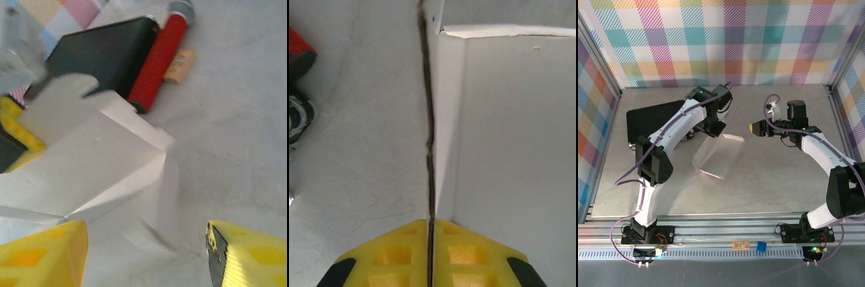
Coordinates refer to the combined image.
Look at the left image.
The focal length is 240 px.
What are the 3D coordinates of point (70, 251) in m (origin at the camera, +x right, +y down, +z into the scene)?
(-0.023, 0.035, 0.074)

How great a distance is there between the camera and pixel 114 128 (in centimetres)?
23.4

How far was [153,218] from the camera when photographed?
29.6cm

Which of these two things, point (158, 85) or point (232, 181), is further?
point (158, 85)

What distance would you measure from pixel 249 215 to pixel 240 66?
210 mm

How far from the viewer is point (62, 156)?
0.248 m

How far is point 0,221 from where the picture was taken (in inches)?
18.38

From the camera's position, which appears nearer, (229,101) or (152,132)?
(152,132)

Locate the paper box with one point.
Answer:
(91, 161)

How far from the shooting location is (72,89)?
18.6cm

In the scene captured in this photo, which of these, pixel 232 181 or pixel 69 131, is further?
pixel 232 181

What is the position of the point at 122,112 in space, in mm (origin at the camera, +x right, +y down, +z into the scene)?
(-19, -29, 216)

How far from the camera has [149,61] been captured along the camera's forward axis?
1.283ft

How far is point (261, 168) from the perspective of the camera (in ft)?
0.842

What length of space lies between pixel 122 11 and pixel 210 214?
1.924ft

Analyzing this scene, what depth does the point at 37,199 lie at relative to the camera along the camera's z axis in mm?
298

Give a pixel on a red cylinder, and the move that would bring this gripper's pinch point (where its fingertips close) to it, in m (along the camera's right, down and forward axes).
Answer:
(160, 60), offset (0.027, -0.174, 0.296)

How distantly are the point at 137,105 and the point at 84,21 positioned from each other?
1.737ft

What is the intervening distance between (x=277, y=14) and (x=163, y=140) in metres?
0.271
